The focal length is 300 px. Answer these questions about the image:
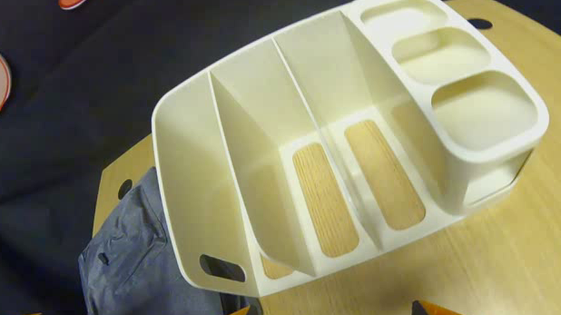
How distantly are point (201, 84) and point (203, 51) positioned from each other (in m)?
0.23

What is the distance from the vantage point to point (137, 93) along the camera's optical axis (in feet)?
1.74

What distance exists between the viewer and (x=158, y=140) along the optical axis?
0.31 meters

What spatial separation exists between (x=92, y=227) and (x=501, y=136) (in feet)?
2.75

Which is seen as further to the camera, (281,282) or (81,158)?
(81,158)

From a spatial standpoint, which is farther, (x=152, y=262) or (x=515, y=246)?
(x=152, y=262)

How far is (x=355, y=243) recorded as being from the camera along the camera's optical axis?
30.7 centimetres

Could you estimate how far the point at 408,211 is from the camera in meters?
0.29

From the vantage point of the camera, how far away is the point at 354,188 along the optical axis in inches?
13.10

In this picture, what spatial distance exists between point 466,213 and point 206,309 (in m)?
0.34

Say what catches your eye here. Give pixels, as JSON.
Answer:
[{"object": "white desktop organiser", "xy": [321, 151]}]

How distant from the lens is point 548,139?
0.24 metres

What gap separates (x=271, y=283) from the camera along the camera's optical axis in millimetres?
330

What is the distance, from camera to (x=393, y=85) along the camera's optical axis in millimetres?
244

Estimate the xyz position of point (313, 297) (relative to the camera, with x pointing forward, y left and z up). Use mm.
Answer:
(299, -35, -184)

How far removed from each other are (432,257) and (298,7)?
0.49 metres

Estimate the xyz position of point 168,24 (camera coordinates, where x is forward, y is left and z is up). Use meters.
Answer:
(0.424, 0.199, 0.264)

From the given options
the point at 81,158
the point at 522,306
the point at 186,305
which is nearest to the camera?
the point at 522,306
